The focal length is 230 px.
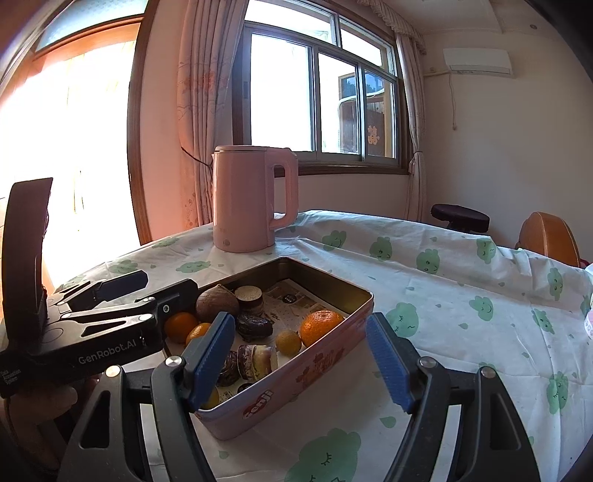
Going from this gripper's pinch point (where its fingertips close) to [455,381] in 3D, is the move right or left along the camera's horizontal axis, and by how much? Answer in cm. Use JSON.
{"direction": "right", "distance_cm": 5.8}

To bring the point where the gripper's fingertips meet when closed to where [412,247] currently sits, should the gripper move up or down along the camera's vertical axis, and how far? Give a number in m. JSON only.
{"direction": "up", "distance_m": 0.050}

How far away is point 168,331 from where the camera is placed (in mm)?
206

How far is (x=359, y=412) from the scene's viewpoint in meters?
0.14

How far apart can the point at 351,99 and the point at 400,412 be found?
2029mm

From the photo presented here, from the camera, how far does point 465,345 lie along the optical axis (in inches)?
7.48

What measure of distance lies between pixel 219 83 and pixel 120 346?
1133 millimetres

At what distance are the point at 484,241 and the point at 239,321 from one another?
431 mm

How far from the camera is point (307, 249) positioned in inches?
17.28

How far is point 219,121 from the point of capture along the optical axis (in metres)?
0.88

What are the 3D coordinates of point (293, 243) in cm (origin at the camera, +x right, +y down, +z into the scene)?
(-1.2, -2.4, 47.1)

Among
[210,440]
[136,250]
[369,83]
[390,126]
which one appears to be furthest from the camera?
[390,126]

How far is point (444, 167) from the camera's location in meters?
1.94

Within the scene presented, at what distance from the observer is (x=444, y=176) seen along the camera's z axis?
1971mm

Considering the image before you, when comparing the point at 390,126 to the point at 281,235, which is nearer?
the point at 281,235

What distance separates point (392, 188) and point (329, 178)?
0.83 metres

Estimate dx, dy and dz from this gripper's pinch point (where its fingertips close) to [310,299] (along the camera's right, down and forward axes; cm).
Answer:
(1.3, 2.1, 16.6)

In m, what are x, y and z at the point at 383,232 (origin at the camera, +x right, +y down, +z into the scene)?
(0.161, -0.044, 0.413)

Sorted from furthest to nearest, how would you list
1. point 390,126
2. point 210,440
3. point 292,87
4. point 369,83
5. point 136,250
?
1. point 390,126
2. point 369,83
3. point 292,87
4. point 136,250
5. point 210,440

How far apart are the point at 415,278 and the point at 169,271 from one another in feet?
1.40

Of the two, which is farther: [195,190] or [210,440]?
[195,190]

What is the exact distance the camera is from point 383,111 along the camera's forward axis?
1.81 metres

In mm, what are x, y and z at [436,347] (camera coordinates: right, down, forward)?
(148, 99, 198)

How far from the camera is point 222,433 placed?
11.7cm

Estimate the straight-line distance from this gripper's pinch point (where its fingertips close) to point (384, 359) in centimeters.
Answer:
5.6

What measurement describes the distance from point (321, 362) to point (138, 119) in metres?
1.17

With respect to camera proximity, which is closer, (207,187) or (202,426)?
(202,426)
